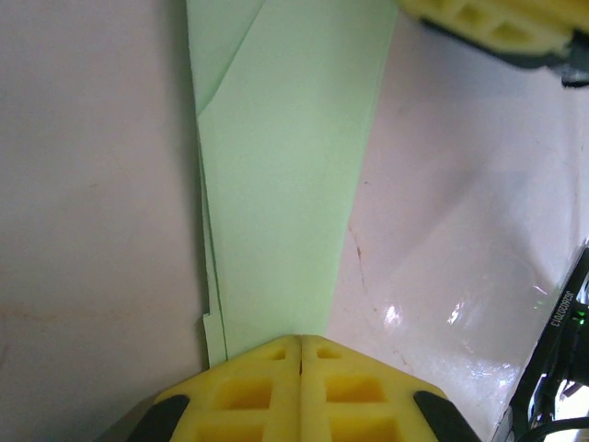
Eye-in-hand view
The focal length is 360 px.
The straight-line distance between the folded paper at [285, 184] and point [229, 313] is 3.2cm.
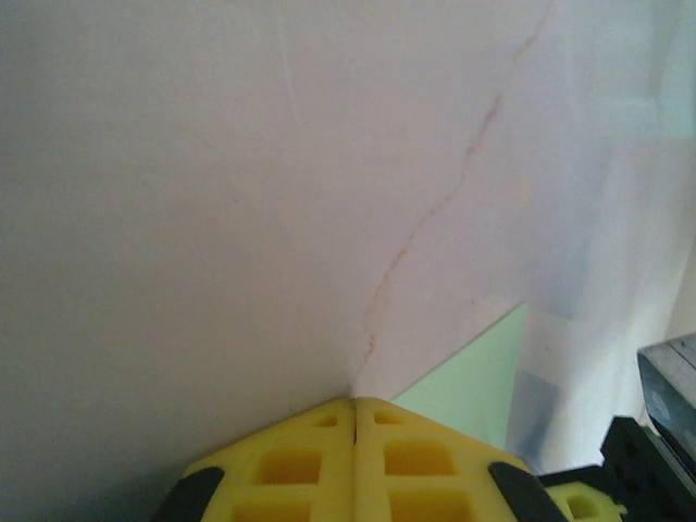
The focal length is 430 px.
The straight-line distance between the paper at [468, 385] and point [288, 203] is 9.7cm.
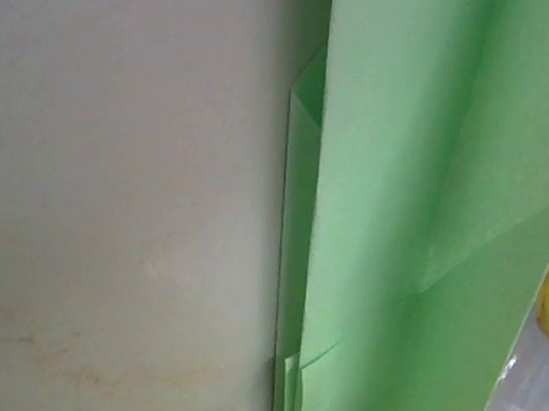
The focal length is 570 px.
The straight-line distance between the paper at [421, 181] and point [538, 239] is 2.4cm.
